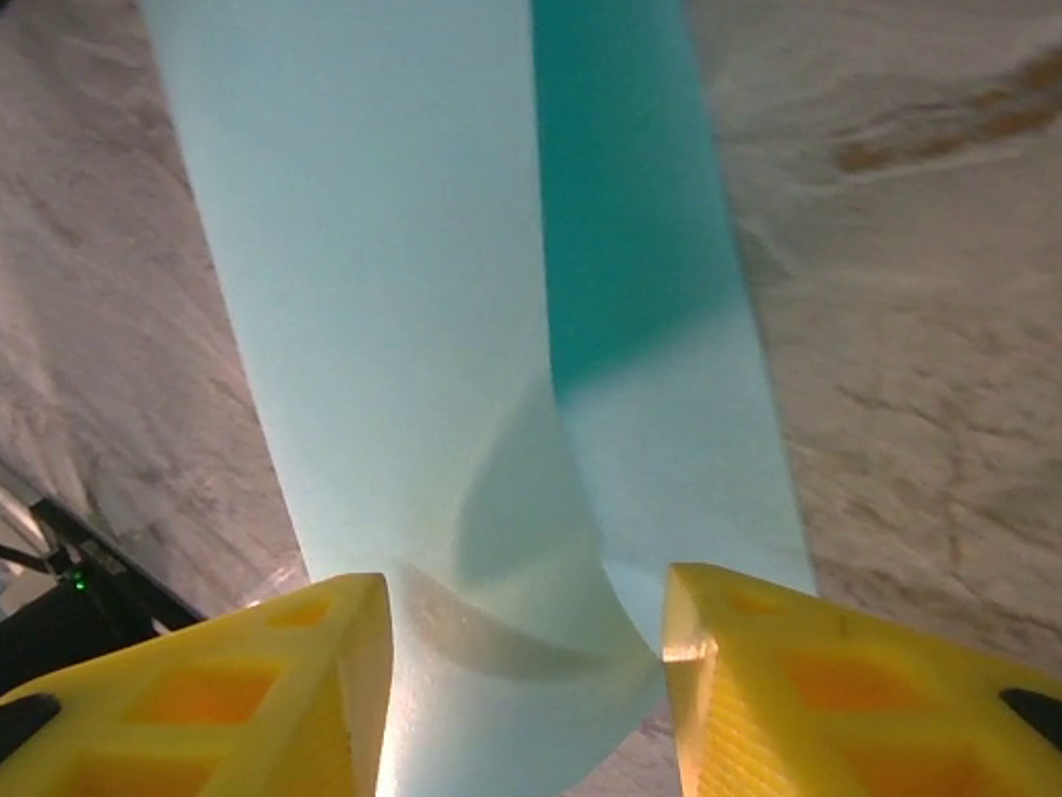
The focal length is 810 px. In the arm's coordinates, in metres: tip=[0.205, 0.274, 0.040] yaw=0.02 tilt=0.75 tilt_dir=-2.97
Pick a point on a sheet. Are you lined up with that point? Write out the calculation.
Sheet: at (374, 175)
Spot straight below the gripper: (656, 485)
Gap right in the picture ≈ -0.050 m
Gap up in the picture ≈ 0.033 m
Picture right, in the arm's axes = (cos(yaw), sin(yaw)) = (cos(0.02), sin(0.02)) = (1.000, 0.020)
Picture up, in the arm's axes = (-sin(yaw), cos(yaw)) = (-0.020, 1.000)
Move = gap right × picture right + gap up × picture up = -0.050 × (1.000, 0.020) + 0.033 × (-0.020, 1.000) = (-0.051, 0.032) m
New position = tip + move = (0.205, 0.274) + (-0.051, 0.032) = (0.154, 0.306) m
Distance to move = √((-0.051)² + 0.032²) = 0.060 m
Lined up (within 0.02 m)? 0.060 ≥ 0.02, so no
